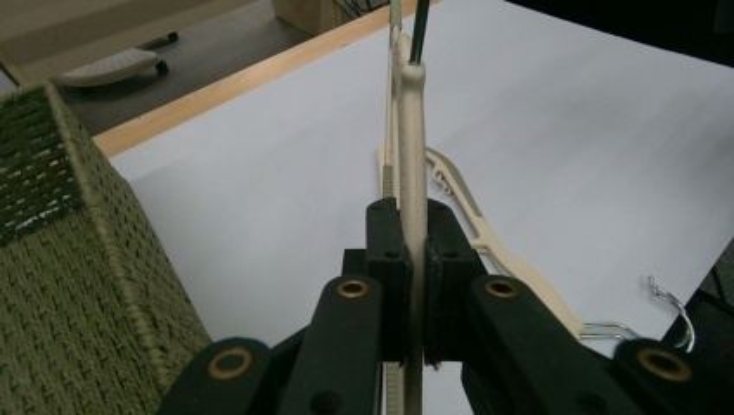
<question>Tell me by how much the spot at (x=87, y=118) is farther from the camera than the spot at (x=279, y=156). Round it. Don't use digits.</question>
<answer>one hundred sixteen centimetres</answer>
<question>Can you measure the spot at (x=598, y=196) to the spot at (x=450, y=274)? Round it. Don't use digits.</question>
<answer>thirty-two centimetres</answer>
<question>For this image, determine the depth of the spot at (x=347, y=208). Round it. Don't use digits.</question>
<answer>thirty-five centimetres</answer>
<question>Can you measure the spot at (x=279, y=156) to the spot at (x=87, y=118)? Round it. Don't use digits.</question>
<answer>one hundred sixty-three centimetres</answer>
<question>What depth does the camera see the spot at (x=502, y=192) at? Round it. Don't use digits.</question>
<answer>thirty-five centimetres</answer>
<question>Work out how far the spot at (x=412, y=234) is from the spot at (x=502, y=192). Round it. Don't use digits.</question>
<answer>twenty-nine centimetres</answer>
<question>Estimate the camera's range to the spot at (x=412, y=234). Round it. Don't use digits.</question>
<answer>nine centimetres</answer>
